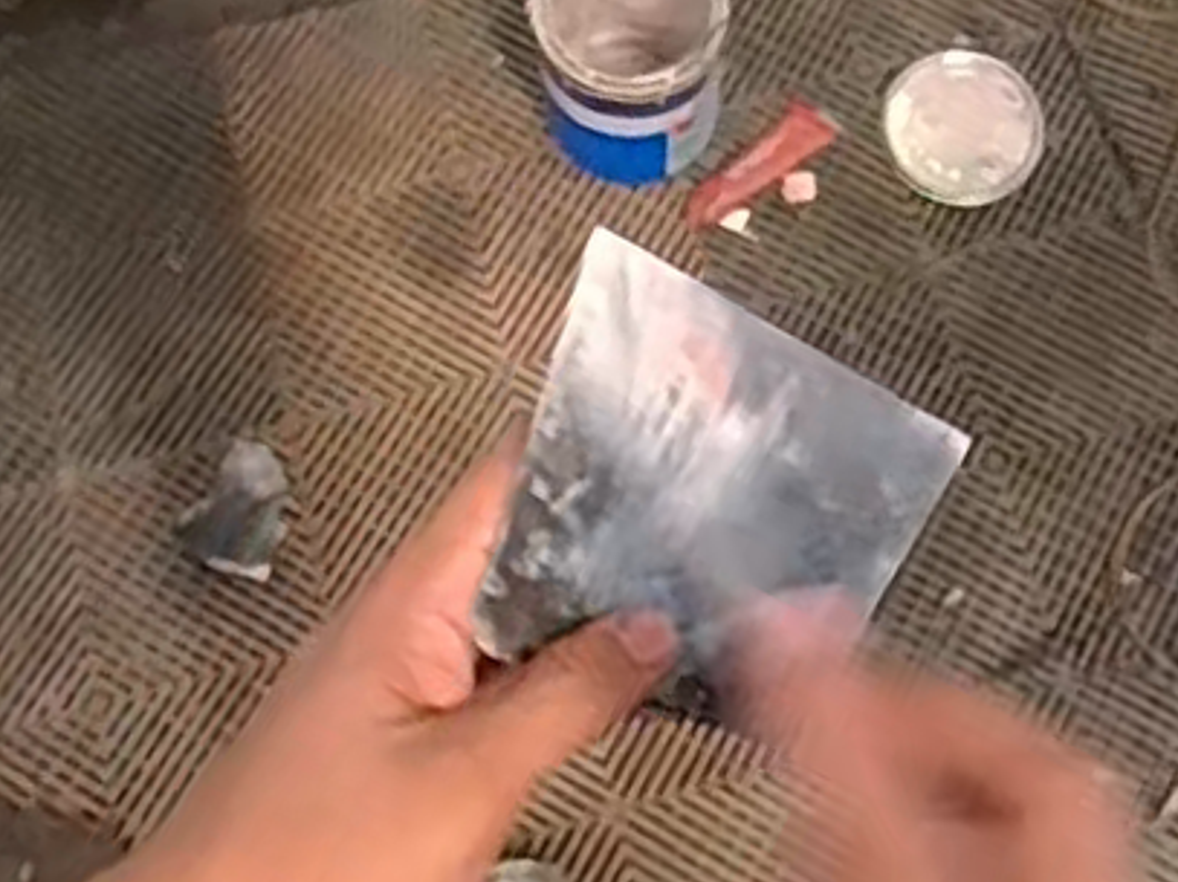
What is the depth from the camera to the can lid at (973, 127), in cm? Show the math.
Edge pixels: (879, 127), (1047, 127)
Actual size across the view ≈ 16.3 cm
Apparent size = 1047 - 879 = 168 px
Focal length ≈ 1670 px
Depth = focal length · actual size / apparent size = 1670 · 16.3 / 168 = 162.0 cm
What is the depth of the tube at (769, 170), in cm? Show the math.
Edge pixels: (694, 229), (823, 113)
Actual size across the view ≈ 16.6 cm
Apparent size = √((823 - 694)² + (229 - 113)²) = 173 px
Depth = focal length · actual size / apparent size = 1670 · 16.6 / 173 = 160.2 cm
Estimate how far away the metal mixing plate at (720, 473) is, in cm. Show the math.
Edge pixels: (562, 312), (930, 519)
Actual size across the view ≈ 10.7 cm
Apparent size = √((930 - 562)² + (519 - 312)²) = 422 px
Depth = focal length · actual size / apparent size = 1670 · 10.7 / 422 = 42.3 cm
